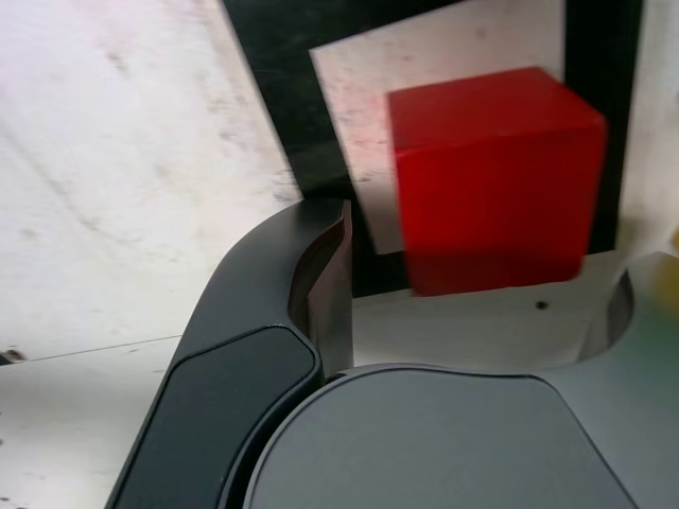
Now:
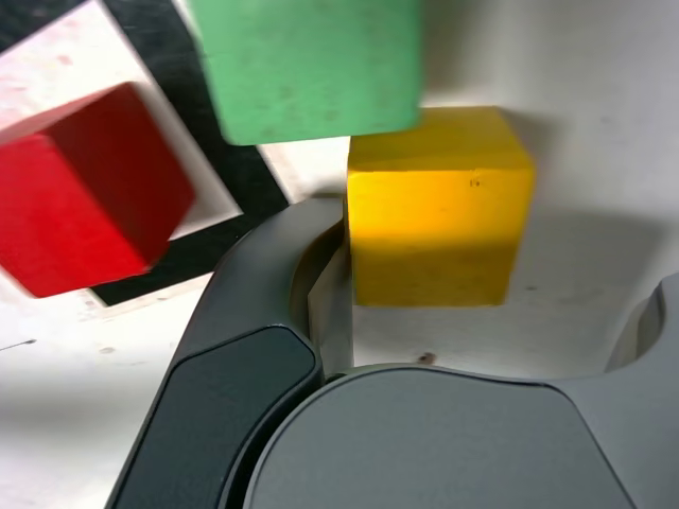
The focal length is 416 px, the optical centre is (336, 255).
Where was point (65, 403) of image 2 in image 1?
hidden
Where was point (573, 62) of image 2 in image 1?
out of view
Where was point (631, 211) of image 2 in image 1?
out of view
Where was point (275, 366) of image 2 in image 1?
on the gripper
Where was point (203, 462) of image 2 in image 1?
on the gripper
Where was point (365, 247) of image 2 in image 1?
moved
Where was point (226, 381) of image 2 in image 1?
on the gripper
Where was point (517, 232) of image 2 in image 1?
moved
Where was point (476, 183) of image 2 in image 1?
moved
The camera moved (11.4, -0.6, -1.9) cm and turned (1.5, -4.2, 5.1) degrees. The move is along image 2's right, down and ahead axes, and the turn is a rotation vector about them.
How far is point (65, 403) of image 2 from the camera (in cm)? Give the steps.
Match in image 1: hidden, so can't triangulate
Depth by eye ≈ 22.8 cm
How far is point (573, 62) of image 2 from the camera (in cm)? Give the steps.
Match in image 1: out of view, so can't triangulate
Depth by eye ≈ 10.6 cm
